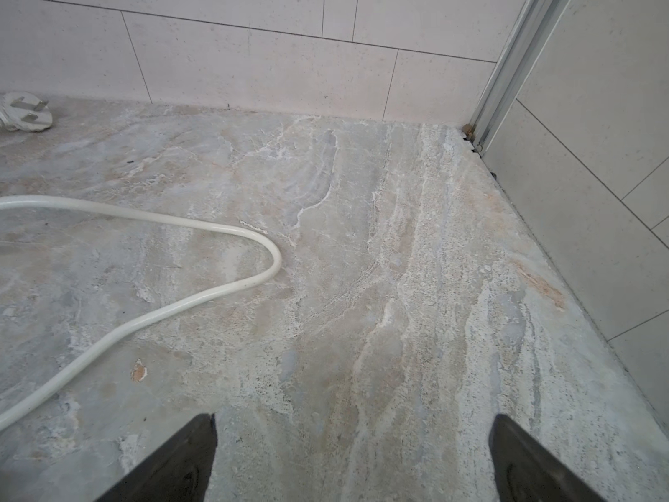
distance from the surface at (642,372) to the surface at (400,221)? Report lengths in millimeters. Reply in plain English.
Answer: Somewhere around 248 mm.
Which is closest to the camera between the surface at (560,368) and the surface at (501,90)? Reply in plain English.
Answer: Going with the surface at (560,368).
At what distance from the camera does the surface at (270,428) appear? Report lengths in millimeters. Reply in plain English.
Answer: Around 160 mm.
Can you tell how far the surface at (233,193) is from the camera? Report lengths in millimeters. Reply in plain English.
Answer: 281 mm, roughly.
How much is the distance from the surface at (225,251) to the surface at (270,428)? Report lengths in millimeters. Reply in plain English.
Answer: Looks like 132 mm.
